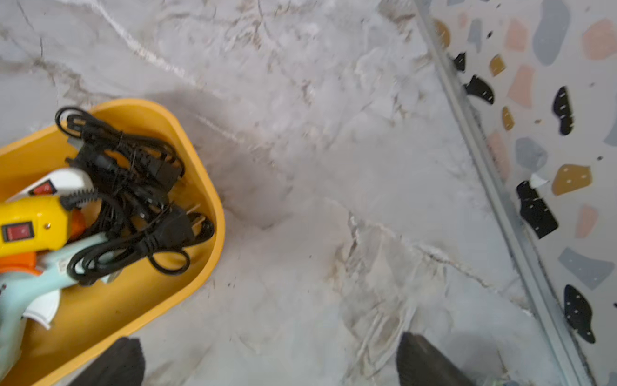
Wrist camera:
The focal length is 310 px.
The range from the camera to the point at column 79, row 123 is 22.1 centimetres.
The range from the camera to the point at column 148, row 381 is 23.7 centimetres.
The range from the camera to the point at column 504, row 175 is 40.9 centimetres.
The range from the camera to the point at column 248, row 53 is 35.4 centimetres.
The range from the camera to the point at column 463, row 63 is 44.4 centimetres.
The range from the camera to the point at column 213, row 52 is 34.7 centimetres.
